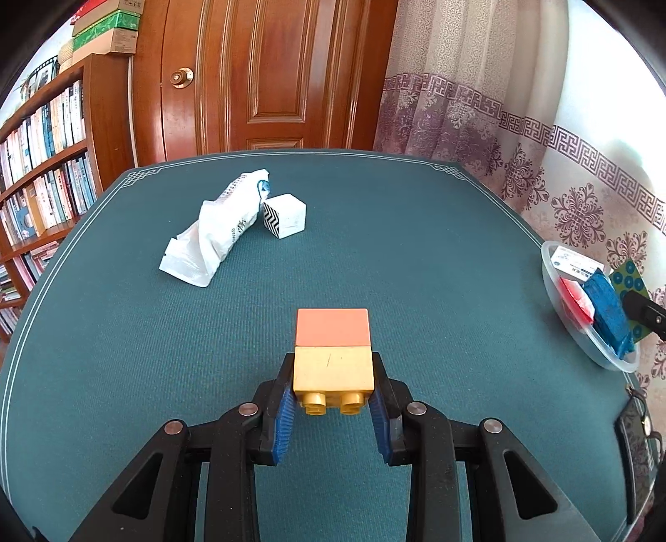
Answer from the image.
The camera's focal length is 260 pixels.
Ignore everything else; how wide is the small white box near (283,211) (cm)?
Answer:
4.1 cm.
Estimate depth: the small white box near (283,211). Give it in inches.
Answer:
8.7 in.
